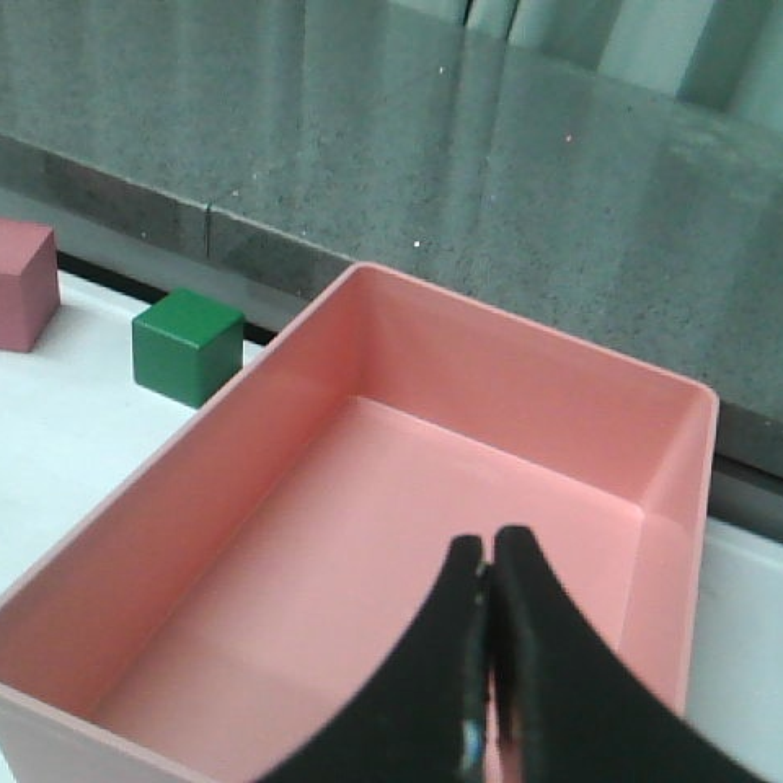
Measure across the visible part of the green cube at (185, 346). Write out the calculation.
True size: about 6.8 cm
Edges: (166, 395), (205, 297)
Size in pixels = sqrt((205 - 166)^2 + (395 - 297)^2) = 105 px
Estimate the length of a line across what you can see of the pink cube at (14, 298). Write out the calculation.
True size: about 8.5 cm
Edges: (14, 221), (14, 349)
Size in pixels = 349 - 221 = 128 px
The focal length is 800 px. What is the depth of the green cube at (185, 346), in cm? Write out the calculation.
Depth = focal length * true size / size in pixels = 800 * 6.8 / 105 = 51.8 cm
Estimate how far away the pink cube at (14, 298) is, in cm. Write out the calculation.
Depth = focal length * true size / size in pixels = 800 * 8.5 / 128 = 53.1 cm
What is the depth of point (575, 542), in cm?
49.6
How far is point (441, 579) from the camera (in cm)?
9.7
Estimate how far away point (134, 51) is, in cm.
72.0
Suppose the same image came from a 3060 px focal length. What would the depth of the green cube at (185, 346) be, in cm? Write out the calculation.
Depth = focal length * true size / size in pixels = 3060 * 6.8 / 105 = 198.2 cm
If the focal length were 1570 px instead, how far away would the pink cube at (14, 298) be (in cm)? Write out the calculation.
Depth = focal length * true size / size in pixels = 1570 * 8.5 / 128 = 104.3 cm
